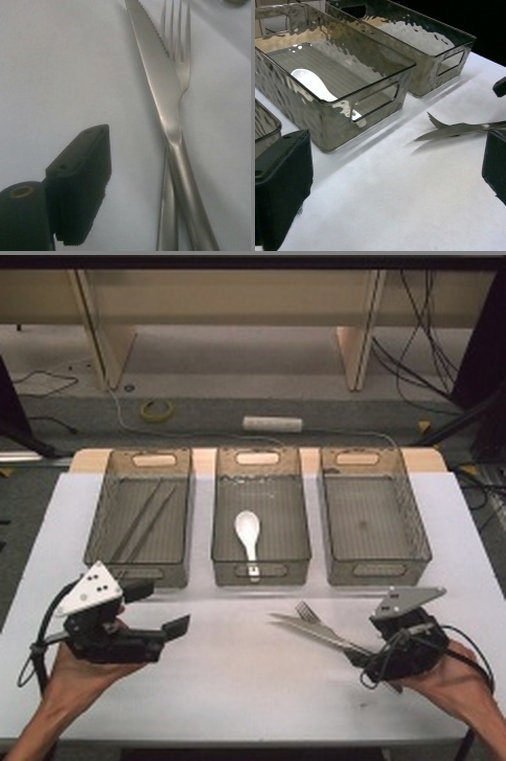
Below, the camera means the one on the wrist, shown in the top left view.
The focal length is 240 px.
How far from the camera would you say the fork at pixel (181,52) is?
Answer:
Somewhere near 7 in.
Depth reading at the spot at pixel (174,83)?
Answer:
About 6 in from the camera.
Measure how much further back the spot at pixel (206,12) is relative to the knife at pixel (161,84).
Answer:
The gap is 1 in.
How far does the fork at pixel (181,52) sit from the spot at pixel (22,141)?
Answer:
Somewhere around 5 in.
Quick sanity check: the spot at pixel (216,98) more than 10 in out from the camera?
Answer:
No
Measure how far the spot at pixel (174,83) and the spot at pixel (244,230) are from each other.
Answer:
I'd say 4 in.
Compute the norm of the vector from the spot at pixel (206,12) to the knife at pixel (161,84).
Answer:
Close to 3 in.
Which is further off, the spot at pixel (244,230) or the spot at pixel (248,102)?
Answer:
The spot at pixel (248,102) is the farther one.
